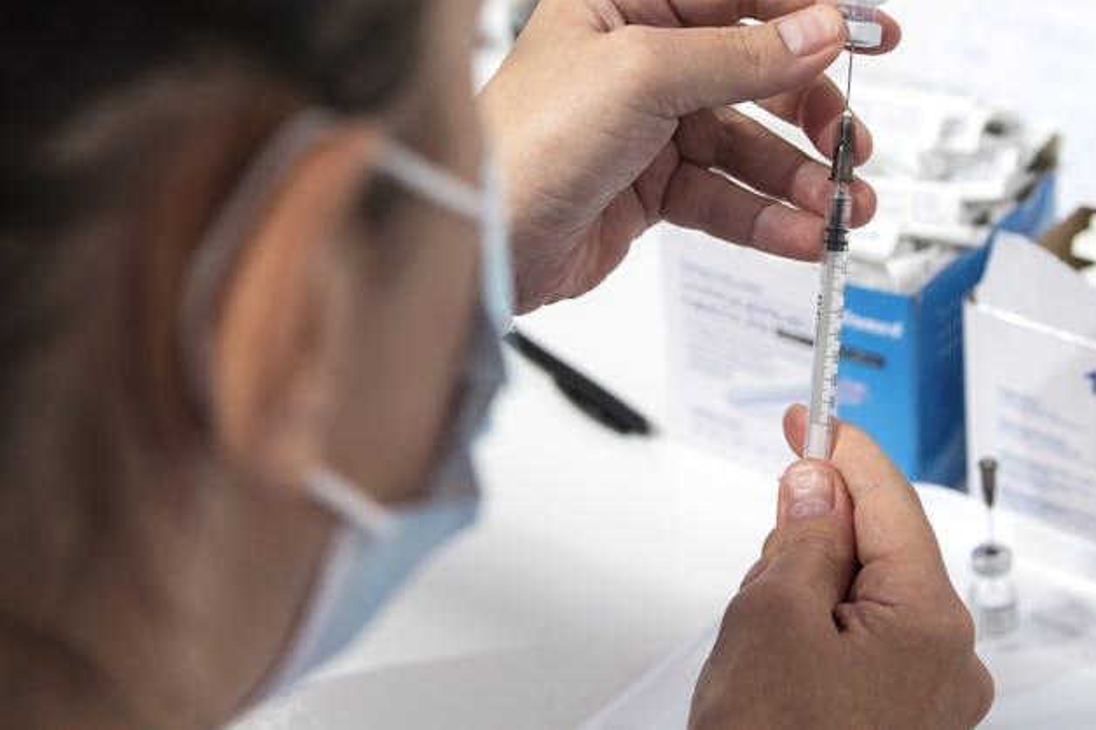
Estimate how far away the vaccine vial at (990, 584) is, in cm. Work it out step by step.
Edges: (986, 541), (997, 638)
True size ≈ 2.7 cm
Size in the image = √((997 - 986)² + (638 - 541)²) = 98 px
Focal length ≈ 2990 px
Depth = focal length × true size / size in the image = 2990 × 2.7 / 98 = 82.4 cm
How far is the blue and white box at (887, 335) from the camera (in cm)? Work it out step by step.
Edges: (660, 232), (1040, 232)
True size ≈ 11.2 cm
Size in the image = 1040 - 660 = 380 px
Depth = focal length × true size / size in the image = 2990 × 11.2 / 380 = 88.1 cm
